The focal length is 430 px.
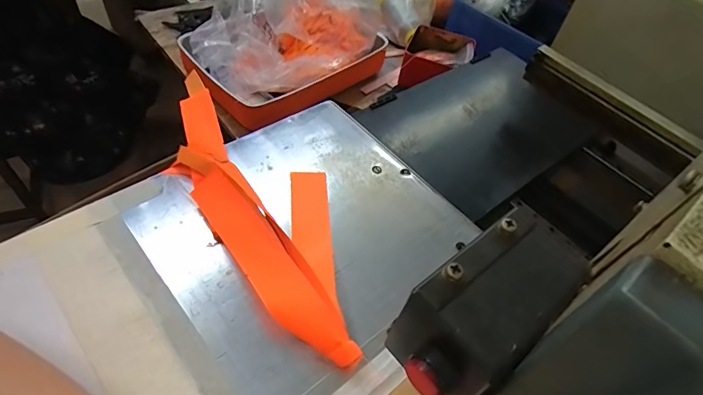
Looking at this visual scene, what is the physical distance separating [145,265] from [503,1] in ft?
2.066

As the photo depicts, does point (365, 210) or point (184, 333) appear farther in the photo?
point (365, 210)

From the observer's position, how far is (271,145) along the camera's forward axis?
0.433 m

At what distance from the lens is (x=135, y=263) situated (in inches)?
13.17

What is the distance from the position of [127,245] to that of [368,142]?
243 mm

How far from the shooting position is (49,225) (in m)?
0.345

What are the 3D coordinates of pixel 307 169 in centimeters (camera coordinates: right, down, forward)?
(-4.3, -2.8, 42.1)

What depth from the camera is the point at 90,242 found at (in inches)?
13.38

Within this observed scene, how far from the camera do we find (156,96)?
1.089 m

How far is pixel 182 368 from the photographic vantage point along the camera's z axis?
0.961ft

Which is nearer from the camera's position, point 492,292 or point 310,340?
point 492,292

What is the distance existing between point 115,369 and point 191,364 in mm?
49

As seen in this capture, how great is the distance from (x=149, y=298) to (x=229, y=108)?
29.7 centimetres

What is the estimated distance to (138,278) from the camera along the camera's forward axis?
32.7 centimetres

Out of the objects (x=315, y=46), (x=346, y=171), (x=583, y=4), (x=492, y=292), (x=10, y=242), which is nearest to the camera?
(x=492, y=292)

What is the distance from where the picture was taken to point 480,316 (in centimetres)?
14.9

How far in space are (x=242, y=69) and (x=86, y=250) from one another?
1.021 feet

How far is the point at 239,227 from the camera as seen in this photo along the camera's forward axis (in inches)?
13.49

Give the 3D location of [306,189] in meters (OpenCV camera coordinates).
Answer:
(-0.042, -0.008, 0.404)

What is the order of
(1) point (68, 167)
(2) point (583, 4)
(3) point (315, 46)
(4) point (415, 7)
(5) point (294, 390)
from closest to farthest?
(5) point (294, 390) < (2) point (583, 4) < (3) point (315, 46) < (4) point (415, 7) < (1) point (68, 167)

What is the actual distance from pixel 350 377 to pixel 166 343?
130 mm

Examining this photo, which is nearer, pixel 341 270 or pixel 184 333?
pixel 184 333

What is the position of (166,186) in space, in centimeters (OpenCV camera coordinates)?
(-16.3, -1.0, 38.3)
